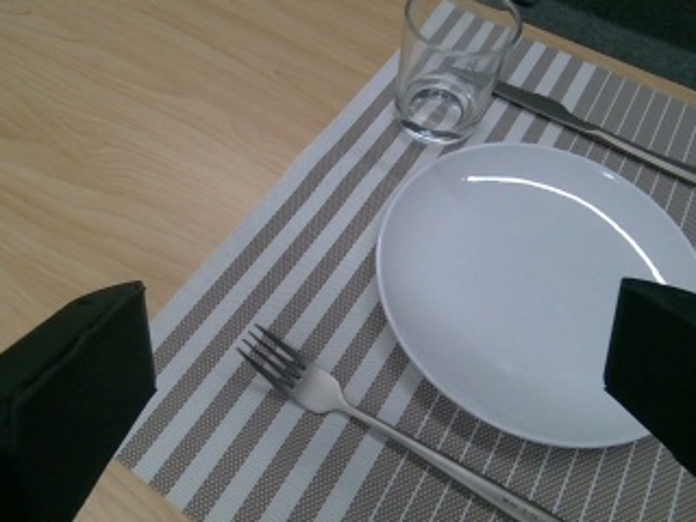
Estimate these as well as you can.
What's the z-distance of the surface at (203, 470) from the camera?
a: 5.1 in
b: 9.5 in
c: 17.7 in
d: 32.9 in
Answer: b
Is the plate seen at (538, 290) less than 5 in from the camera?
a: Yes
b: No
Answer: b
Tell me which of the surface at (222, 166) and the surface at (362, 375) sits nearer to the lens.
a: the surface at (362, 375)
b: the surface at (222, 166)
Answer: a
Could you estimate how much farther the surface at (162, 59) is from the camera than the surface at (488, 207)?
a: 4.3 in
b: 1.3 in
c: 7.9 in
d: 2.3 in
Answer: d
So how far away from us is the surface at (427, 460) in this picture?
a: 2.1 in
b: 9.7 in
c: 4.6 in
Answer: b
